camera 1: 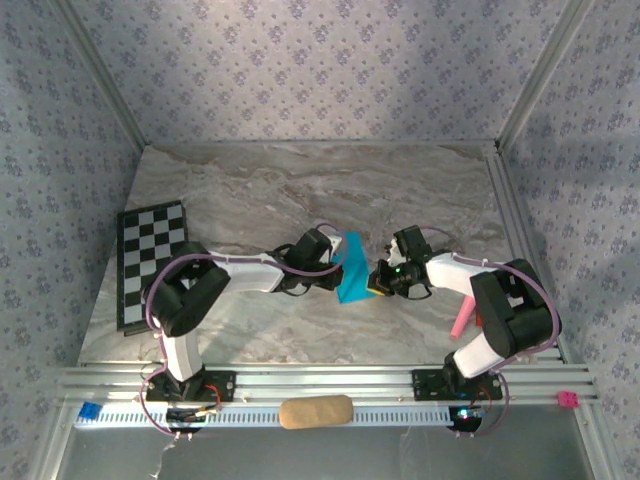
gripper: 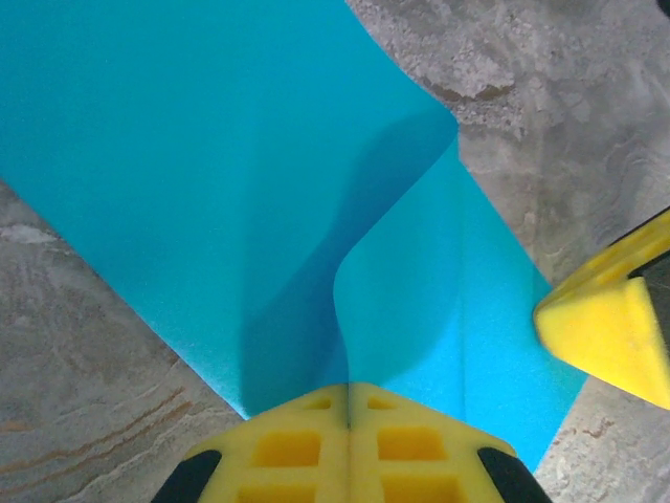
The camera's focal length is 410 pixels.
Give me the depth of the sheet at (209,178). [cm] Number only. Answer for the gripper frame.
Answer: 9.5
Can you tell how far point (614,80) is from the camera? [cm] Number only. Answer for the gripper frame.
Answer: 16.9
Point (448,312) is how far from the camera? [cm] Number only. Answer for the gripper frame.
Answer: 11.8
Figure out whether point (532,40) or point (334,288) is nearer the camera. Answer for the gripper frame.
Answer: point (334,288)
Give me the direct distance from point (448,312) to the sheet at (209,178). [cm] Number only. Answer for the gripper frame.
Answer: 7.4
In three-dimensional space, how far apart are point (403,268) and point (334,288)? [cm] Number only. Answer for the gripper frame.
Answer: 2.1
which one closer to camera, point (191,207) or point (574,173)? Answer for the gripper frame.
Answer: point (191,207)
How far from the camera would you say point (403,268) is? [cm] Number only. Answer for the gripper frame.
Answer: 11.4
